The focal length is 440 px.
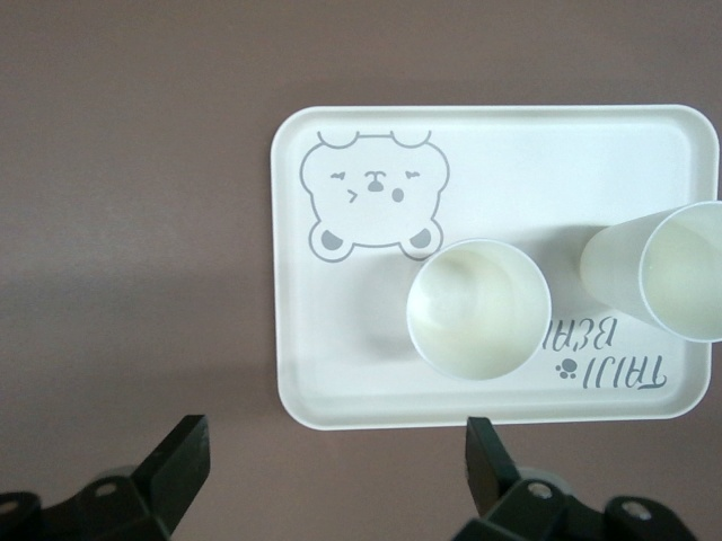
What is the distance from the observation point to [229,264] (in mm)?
307

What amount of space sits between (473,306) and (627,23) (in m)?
0.225

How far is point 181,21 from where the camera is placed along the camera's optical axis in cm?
29.5

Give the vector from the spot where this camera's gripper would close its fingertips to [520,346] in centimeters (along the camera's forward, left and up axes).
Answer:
(8.7, -10.0, 2.1)

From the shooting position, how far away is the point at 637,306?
0.788 feet

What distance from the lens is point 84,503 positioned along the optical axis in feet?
0.327

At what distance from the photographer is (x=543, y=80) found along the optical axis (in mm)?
303

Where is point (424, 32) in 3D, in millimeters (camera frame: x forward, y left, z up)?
(300, -42, 168)

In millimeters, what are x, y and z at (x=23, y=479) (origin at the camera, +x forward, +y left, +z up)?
(313, 246, -147)

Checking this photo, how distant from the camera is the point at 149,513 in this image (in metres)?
0.090

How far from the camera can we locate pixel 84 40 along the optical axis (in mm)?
294

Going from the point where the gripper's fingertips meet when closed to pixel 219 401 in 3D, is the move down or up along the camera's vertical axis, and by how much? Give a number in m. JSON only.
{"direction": "down", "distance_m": 0.029}

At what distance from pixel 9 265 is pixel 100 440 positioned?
13.9cm

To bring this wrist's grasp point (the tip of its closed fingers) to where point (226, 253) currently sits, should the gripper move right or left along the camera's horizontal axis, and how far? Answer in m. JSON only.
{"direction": "left", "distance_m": 0.087}

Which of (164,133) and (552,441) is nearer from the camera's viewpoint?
(164,133)

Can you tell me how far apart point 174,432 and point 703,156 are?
36.7cm

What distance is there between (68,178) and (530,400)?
1.190ft

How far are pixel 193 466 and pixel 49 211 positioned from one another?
0.837 ft

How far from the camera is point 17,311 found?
305 millimetres

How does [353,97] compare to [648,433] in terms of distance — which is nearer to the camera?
[353,97]

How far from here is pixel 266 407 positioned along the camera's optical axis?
1.029 ft

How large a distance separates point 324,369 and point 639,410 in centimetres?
23.1

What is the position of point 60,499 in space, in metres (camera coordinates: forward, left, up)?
(0.314, 0.220, -0.163)

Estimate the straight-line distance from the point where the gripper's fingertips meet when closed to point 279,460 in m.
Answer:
0.176
